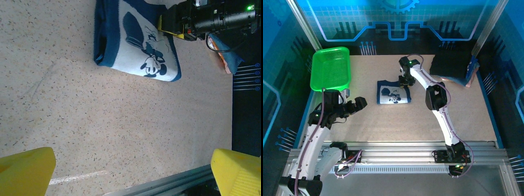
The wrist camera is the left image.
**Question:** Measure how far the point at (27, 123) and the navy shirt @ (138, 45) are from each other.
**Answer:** 8.9 inches

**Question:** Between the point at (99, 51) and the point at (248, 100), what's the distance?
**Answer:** 29.5 inches

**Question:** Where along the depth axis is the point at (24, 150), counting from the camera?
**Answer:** 8.8 inches

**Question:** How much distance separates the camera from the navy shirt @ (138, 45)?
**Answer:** 11.9 inches

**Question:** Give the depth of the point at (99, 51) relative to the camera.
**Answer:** 11.1 inches

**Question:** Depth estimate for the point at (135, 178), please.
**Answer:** 13.8 inches

